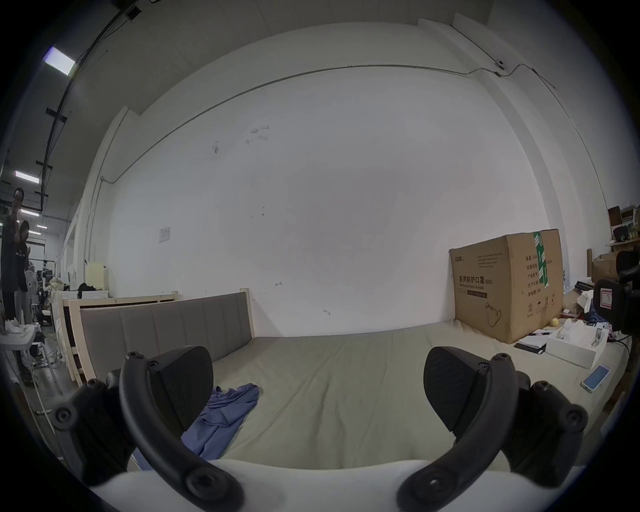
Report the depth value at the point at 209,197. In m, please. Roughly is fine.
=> 1.54
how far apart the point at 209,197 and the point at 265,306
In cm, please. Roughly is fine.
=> 115
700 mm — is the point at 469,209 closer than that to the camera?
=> no
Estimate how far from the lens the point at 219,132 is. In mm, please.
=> 1623
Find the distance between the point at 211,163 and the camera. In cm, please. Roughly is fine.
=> 158
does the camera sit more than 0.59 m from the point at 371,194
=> yes
